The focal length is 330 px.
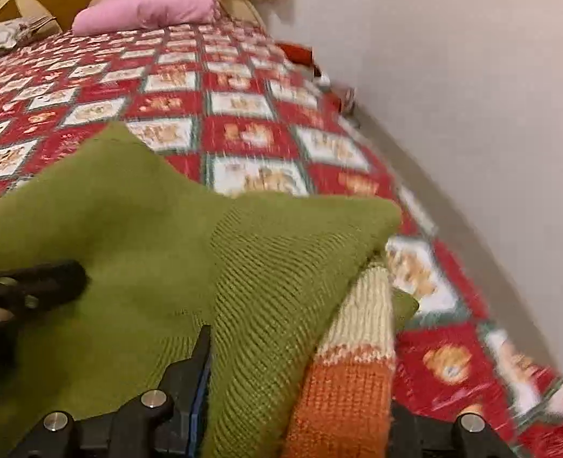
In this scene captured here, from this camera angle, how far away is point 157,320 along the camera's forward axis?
5.84 inches

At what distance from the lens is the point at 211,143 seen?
30.0 centimetres

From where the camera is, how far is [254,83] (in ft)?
1.548

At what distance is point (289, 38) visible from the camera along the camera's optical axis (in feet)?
4.969

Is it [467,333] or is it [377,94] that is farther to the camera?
[377,94]

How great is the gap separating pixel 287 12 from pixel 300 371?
69.41 inches

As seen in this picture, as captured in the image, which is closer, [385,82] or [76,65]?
[76,65]

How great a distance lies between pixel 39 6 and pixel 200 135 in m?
1.669

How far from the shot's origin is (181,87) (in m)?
0.426

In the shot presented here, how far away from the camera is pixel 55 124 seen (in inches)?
12.58

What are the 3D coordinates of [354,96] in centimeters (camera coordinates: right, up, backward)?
(42.2, 75.5, -175.4)

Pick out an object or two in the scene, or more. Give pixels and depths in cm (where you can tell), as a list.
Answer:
- plain white wall (500,68): 78.3 cm
- garment (129,224)
- bedspread (248,132): 33.1 cm

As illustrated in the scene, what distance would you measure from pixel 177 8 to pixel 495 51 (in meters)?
1.057

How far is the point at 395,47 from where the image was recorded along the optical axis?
1.310 metres

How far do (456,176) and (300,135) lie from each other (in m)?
0.986

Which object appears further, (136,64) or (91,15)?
(91,15)

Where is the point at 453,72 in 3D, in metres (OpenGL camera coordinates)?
(0.633, 0.578, -1.002)

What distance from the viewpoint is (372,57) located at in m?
1.524
